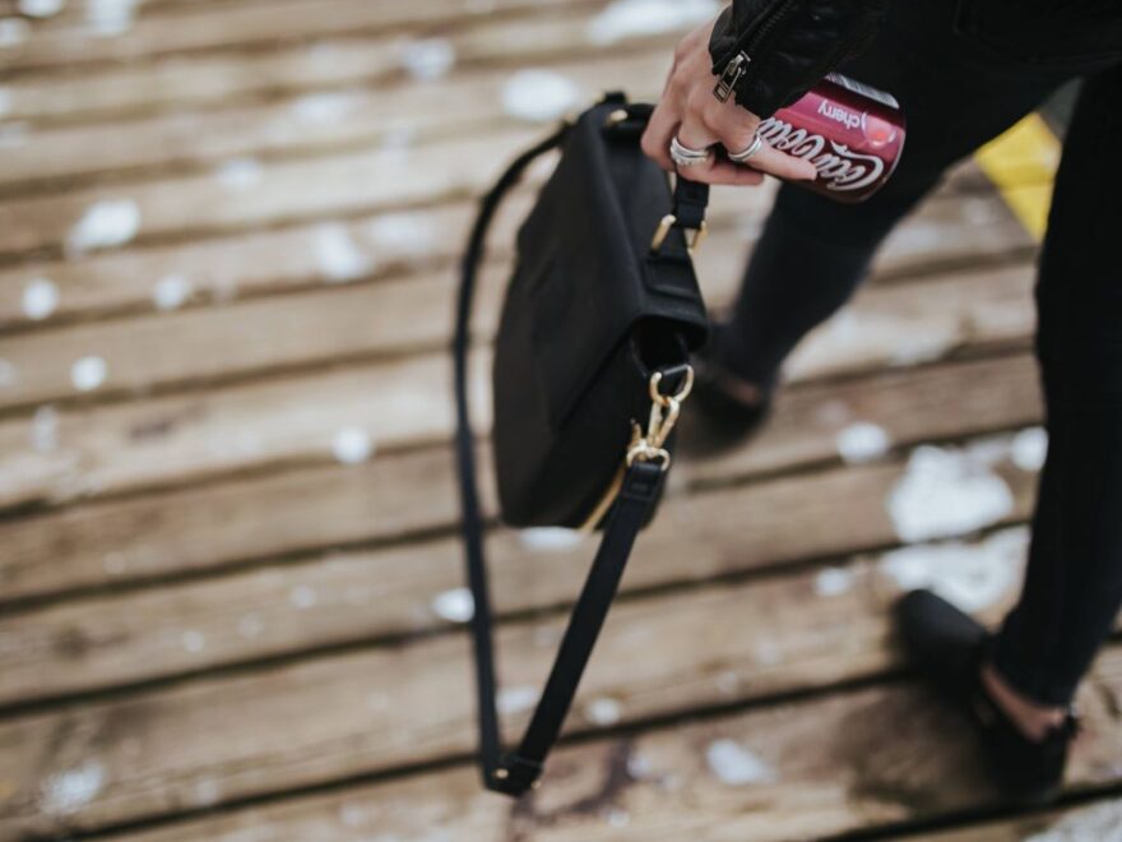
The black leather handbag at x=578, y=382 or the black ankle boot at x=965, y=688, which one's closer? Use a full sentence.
Of the black ankle boot at x=965, y=688 and the black leather handbag at x=578, y=382, the shallower in depth is the black leather handbag.
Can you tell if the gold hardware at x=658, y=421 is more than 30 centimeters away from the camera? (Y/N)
Y
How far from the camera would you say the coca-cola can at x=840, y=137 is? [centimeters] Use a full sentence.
In this image, the depth of the coca-cola can at x=840, y=137 is roughly 66.9 centimeters.
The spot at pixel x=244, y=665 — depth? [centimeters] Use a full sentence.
In this image, the depth of the spot at pixel x=244, y=665 is roughly 96.4 centimeters.
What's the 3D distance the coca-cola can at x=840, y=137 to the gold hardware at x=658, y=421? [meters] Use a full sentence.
The gold hardware at x=658, y=421 lies at a distance from the coca-cola can at x=840, y=137 of about 0.197 meters.
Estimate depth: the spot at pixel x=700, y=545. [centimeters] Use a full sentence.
The spot at pixel x=700, y=545 is at a depth of 103.5 centimeters.
